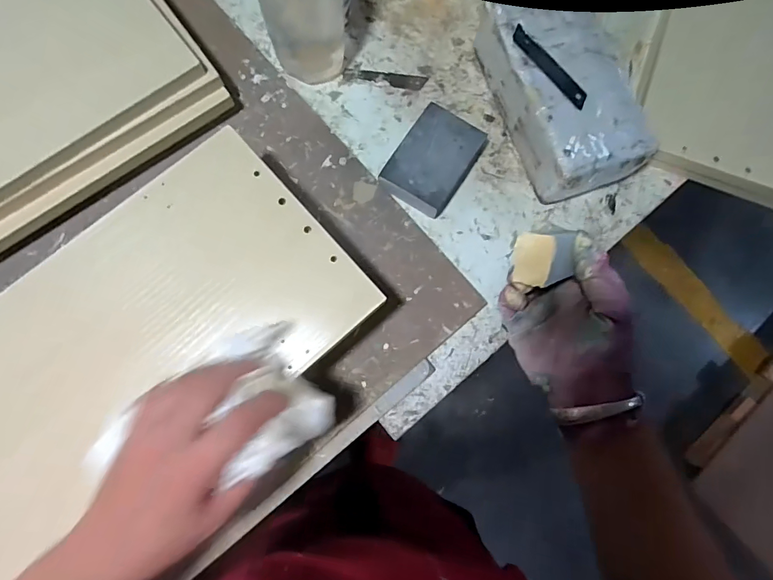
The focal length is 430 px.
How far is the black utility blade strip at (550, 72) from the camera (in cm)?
40.6
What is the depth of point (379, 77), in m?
0.473
